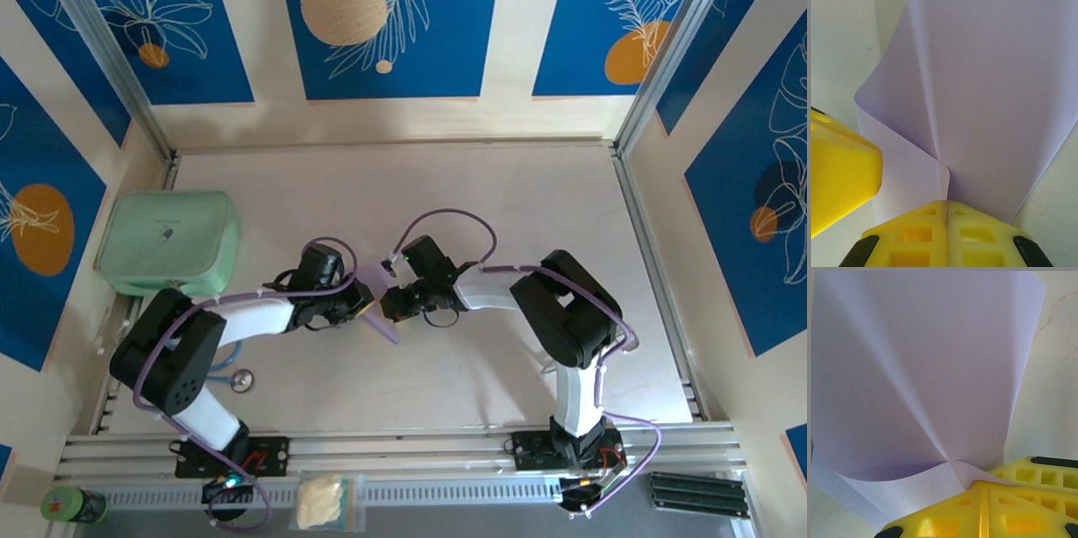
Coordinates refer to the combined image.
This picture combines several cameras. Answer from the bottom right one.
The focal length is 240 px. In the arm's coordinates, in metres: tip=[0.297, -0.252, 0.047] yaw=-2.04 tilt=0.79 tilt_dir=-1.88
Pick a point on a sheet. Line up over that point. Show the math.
Sheet: pixel (920, 372)
Spot straight below the gripper: (941, 473)
Error right in the image ≈ -0.006 m
Error up in the image ≈ 0.049 m
Image right, in the arm's axes = (cos(yaw), sin(yaw)) = (cos(-2.04), sin(-2.04)) = (-0.452, -0.892)
Image up, in the arm's axes = (-sin(yaw), cos(yaw)) = (0.892, -0.452)
Move = error right · image right + error up · image up = -0.006 · (-0.452, -0.892) + 0.049 · (0.892, -0.452) = (0.046, -0.017) m
Goal = tip + move = (0.297, -0.252) + (0.046, -0.017) = (0.343, -0.269) m
Distance to move = √(0.046² + (-0.017)²) = 0.049 m
Lined up already (within 0.02 m)? 0.049 ≥ 0.02, so no
